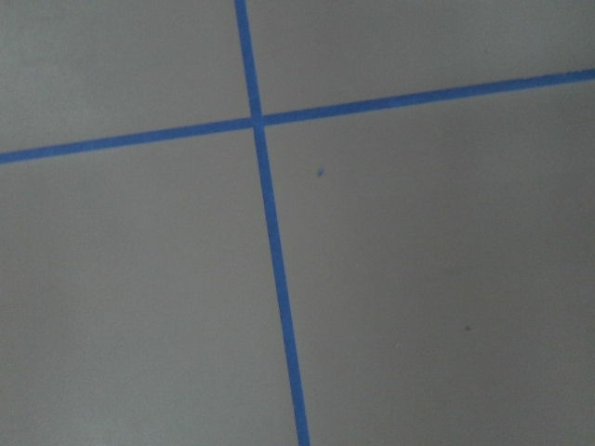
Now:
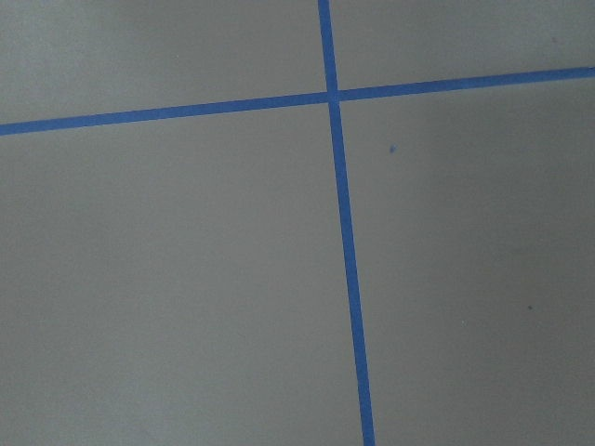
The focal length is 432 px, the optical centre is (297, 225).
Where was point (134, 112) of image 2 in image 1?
[60, 147]
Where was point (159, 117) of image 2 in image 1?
[85, 150]
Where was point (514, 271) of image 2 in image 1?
[446, 290]
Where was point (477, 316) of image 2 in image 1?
[409, 336]
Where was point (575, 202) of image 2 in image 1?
[505, 217]
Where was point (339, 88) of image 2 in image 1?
[263, 113]
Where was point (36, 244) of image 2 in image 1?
out of view
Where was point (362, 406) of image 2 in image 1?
[298, 429]
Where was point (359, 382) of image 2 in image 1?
[294, 406]
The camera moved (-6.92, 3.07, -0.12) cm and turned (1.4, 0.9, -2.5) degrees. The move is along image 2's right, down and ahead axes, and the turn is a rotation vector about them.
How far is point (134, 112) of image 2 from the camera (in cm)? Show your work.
Match in image 1: (60, 147)
Lens distortion: small
Without the rotation = (60, 147) rotated by (-1.4, -0.9, 2.5) degrees = (56, 147)
Parallax in x = 56 − 134 = -78 px
Pixels from centre = 56 − 297 = -241 px
Depth = (focal length × move right − pixels from centre × move ahead) ÷ parallax = (432 × (-6.92) − (-241) × (-0.12)) ÷ (-78) = (-2989.44 − 28.92) ÷ (-78) = -3018.36 ÷ (-78) = 38.7 cm
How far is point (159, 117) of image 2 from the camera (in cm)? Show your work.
Match in image 1: (85, 150)
Lens distortion: small
Without the rotation = (85, 150) rotated by (-1.4, -0.9, 2.5) degrees = (81, 151)
Parallax in x = 81 − 159 = -78 px
Pixels from centre = 81 − 297 = -216 px
Depth = (focal length × move right − pixels from centre × move ahead) ÷ parallax = (432 × (-6.92) − (-216) × (-0.12)) ÷ (-78) = (-2989.44 − 25.92) ÷ (-78) = -3015.36 ÷ (-78) = 38.7 cm
